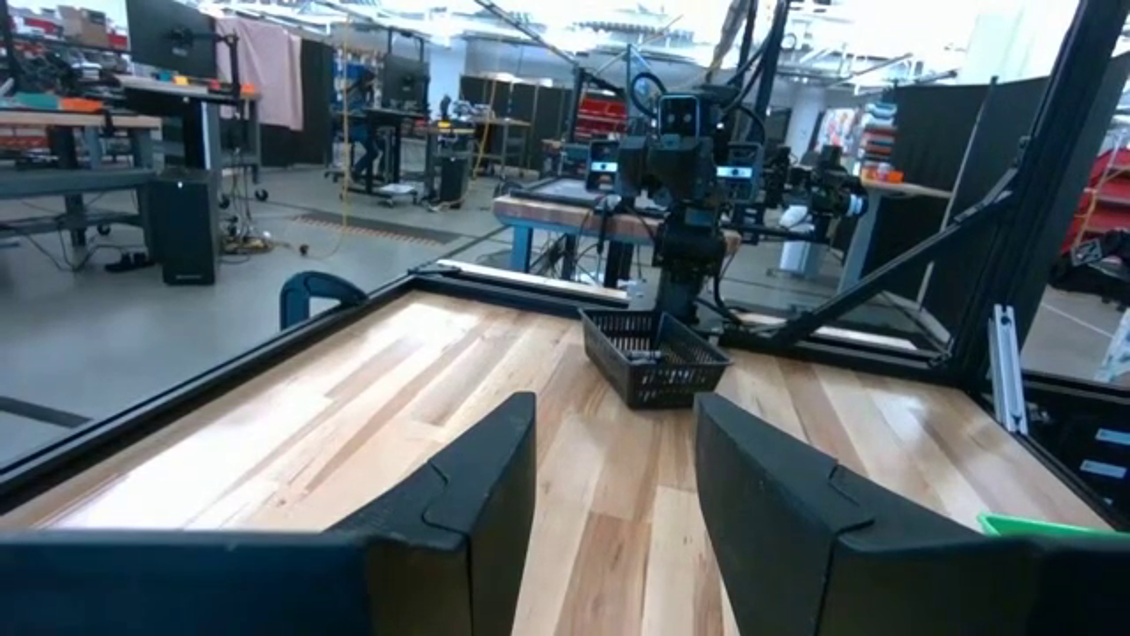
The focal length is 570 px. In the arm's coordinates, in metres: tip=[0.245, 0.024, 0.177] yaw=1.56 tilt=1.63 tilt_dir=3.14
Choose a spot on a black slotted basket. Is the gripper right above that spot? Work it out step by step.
Black slotted basket: at (693, 370)
Going straight down, the gripper lands: below the image
Error right in the image ~ 0.123 m
Error up in the image ~ 0.408 m
Image right, in the arm's axes = (cos(yaw), sin(yaw)) = (cos(1.56), sin(1.56)) = (0.011, 1.000)
Image up, in the arm's axes = (-sin(yaw), cos(yaw)) = (-1.000, 0.011)
Move = error right * image right + error up * image up = 0.123 * (0.011, 1.000) + 0.408 * (-1.000, 0.011) = (-0.407, 0.127) m
Target = tip + move = (0.245, 0.024) + (-0.407, 0.127) = (-0.162, 0.151) m
Distance to move = sqrt((-0.407)**2 + 0.127**2) = 0.426 m
Lined up (within 0.02 m)? 0.426 >= 0.02, so no
